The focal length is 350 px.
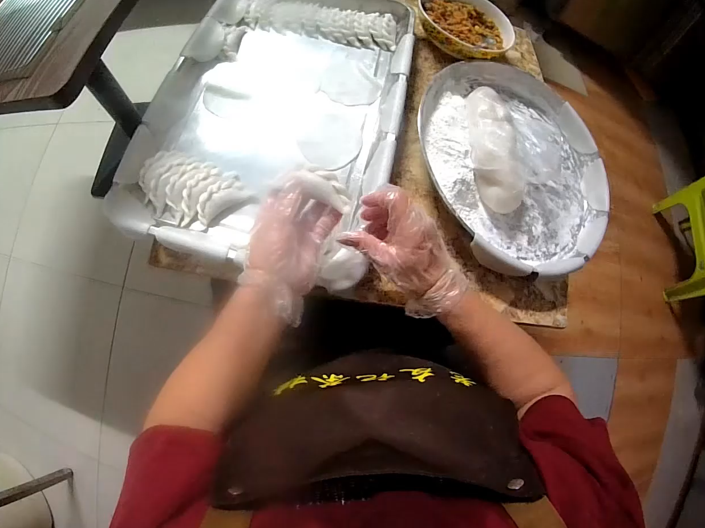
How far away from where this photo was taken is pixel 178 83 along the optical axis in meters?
0.502

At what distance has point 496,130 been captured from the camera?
491mm

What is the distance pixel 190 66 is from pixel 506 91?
1.988ft

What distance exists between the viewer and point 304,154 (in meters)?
0.525

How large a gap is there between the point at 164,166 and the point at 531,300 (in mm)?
621

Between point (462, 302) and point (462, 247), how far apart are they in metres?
0.178

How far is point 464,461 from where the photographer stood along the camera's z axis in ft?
0.706

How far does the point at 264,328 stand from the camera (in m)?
0.329

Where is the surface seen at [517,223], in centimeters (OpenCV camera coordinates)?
(27.9, -6.4, 53.9)

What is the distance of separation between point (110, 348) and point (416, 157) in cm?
98.8

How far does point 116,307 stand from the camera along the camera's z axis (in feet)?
2.887

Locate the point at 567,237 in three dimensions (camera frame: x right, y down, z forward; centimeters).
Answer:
(39.7, -4.5, 55.1)

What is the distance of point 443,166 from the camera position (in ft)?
1.679

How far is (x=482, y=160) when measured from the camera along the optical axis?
1.650 ft

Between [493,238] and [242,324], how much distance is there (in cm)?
40.2

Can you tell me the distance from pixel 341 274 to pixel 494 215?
28.1cm

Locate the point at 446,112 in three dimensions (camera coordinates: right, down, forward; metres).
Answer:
(0.166, -0.247, 0.531)

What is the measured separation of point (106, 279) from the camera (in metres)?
0.889
